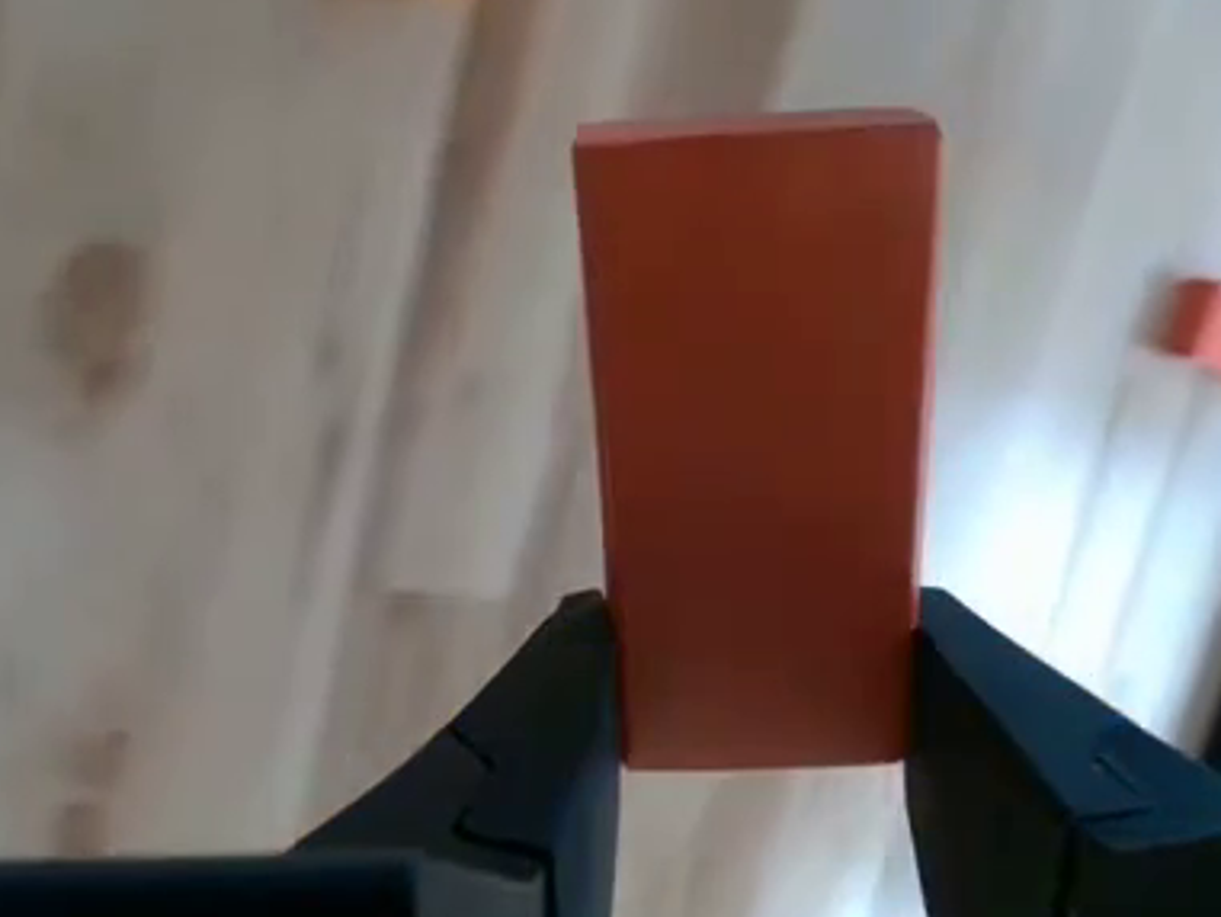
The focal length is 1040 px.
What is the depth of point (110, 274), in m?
0.218
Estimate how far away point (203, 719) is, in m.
0.255
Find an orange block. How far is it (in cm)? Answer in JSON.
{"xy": [751, 219], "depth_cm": 8.2}
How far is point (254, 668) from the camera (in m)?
0.258
